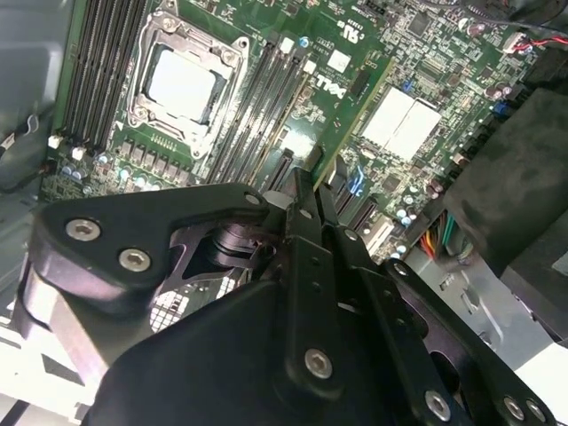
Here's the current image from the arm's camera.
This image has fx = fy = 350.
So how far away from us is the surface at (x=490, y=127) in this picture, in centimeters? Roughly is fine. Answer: 26 cm
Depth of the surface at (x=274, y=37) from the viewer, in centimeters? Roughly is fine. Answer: 23 cm
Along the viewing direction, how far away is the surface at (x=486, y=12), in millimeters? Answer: 230 mm
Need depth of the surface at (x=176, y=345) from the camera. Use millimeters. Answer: 62 mm
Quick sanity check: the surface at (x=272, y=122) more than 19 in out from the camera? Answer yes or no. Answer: no
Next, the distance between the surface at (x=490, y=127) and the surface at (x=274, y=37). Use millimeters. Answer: 169 mm
